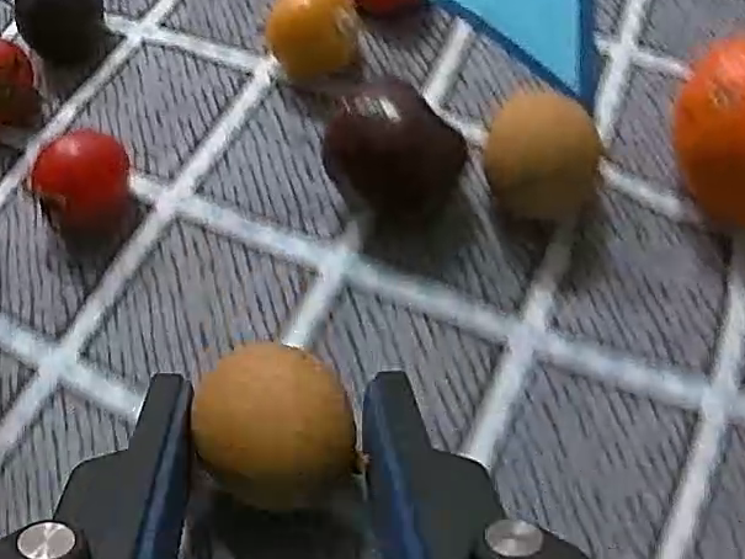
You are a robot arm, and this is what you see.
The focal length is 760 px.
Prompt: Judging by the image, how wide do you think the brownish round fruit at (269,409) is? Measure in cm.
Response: About 2.3 centimeters.

